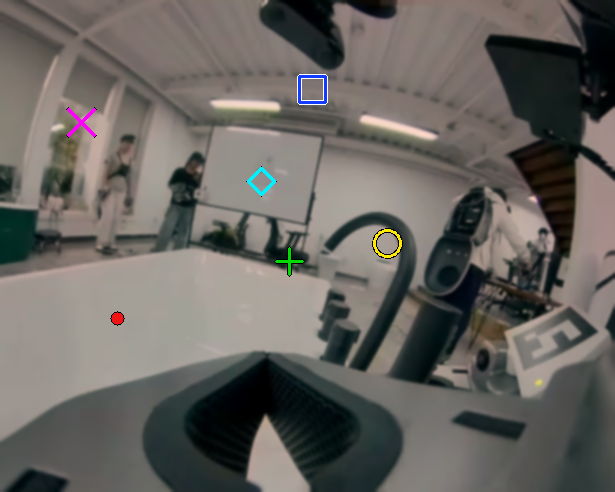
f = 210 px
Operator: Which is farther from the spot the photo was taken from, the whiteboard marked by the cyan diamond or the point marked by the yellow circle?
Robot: the point marked by the yellow circle
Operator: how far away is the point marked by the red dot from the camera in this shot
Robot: 48 centimeters
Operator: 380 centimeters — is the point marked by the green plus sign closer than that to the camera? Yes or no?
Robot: yes
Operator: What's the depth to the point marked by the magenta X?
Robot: 161 centimeters
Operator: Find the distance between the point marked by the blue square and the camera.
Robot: 251 centimeters
